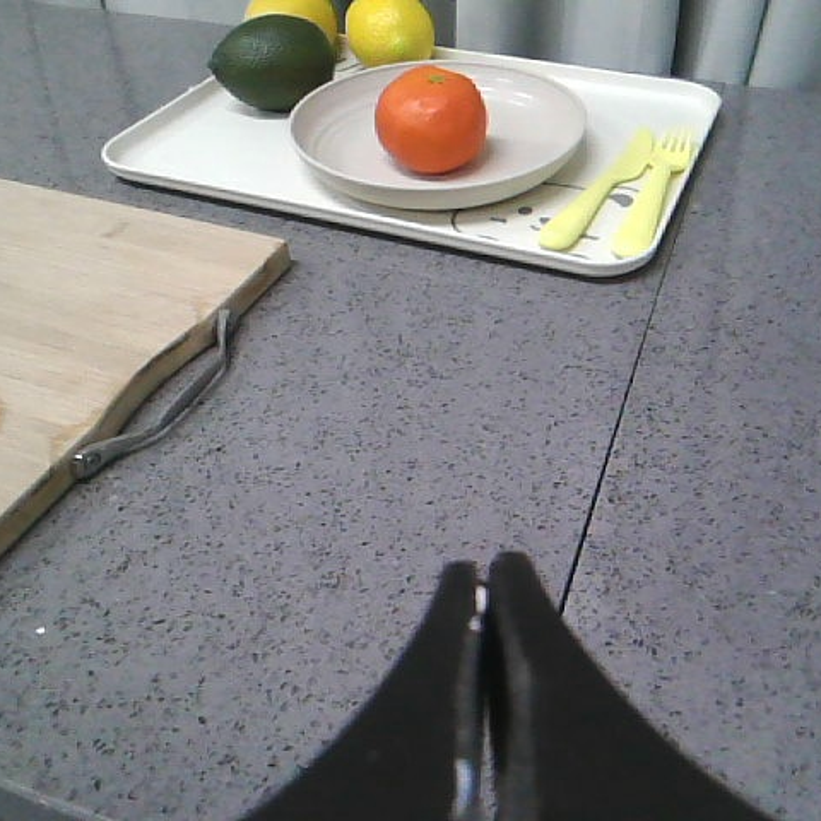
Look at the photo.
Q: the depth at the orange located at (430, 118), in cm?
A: 52 centimeters from the camera.
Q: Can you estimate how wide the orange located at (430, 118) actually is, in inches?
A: Just about 3 inches.
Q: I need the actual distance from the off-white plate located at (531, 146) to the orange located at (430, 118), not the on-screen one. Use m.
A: roughly 0.10 meters
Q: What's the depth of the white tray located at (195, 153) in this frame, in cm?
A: Somewhere near 59 centimeters.
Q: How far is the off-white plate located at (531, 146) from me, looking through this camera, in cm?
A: Looks like 59 centimeters.
